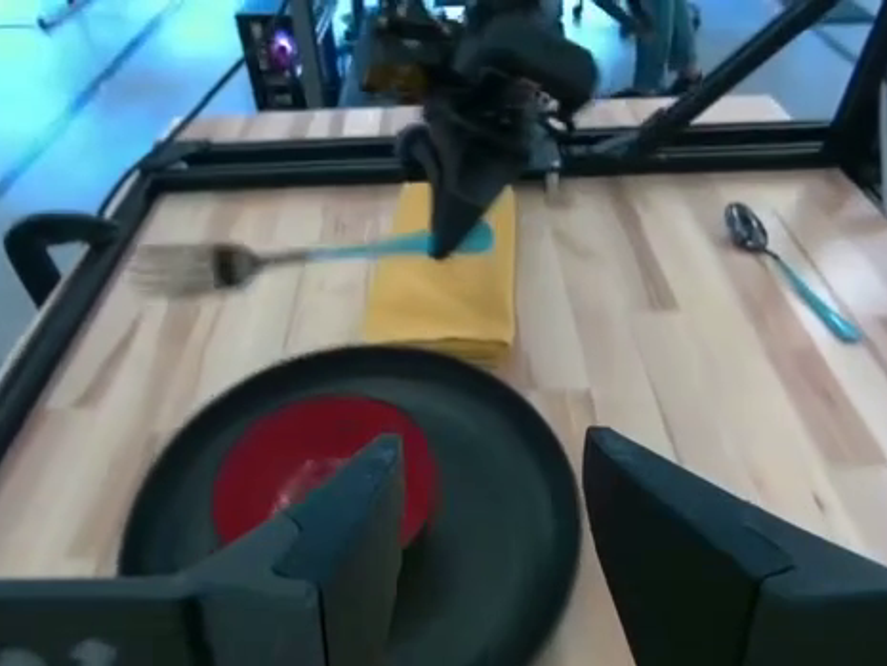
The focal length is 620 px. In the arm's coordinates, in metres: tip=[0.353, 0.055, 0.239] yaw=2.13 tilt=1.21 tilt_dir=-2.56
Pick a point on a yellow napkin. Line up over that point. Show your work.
Yellow napkin: at (441, 302)
Spot straight below the gripper: below the image
Offset right in the image ~ -0.016 m
Offset up in the image ~ 0.325 m
Image right, in the arm's axes = (cos(yaw), sin(yaw)) = (cos(2.13), sin(2.13)) = (-0.531, 0.848)
Image up, in the arm's axes = (-sin(yaw), cos(yaw)) = (-0.848, -0.531)
Move = offset right * image right + offset up * image up = -0.016 * (-0.531, 0.848) + 0.325 * (-0.848, -0.531) = (-0.267, -0.186) m
Target = tip + move = (0.353, 0.055) + (-0.267, -0.186) = (0.086, -0.131) m
Distance to move = sqrt((-0.267)**2 + (-0.186)**2) = 0.325 m
Lined up before moving (within 0.02 m)? 0.325 >= 0.02, so no
